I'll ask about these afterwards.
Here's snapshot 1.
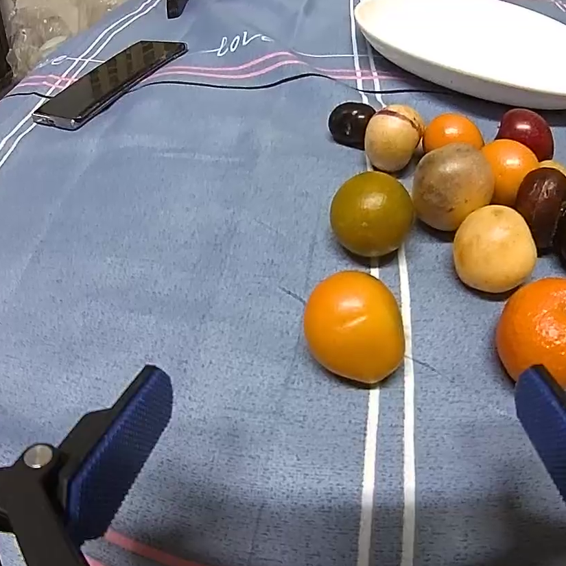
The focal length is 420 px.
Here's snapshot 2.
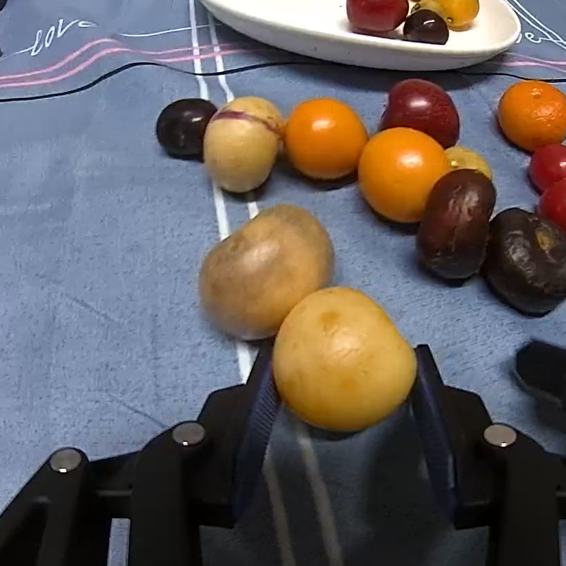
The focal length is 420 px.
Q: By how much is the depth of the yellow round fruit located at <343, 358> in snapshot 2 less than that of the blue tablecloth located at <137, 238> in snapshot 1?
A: 11.0 cm.
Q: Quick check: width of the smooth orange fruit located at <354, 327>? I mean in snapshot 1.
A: 3.5 cm.
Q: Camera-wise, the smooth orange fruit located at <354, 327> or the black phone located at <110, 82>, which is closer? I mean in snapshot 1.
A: The smooth orange fruit.
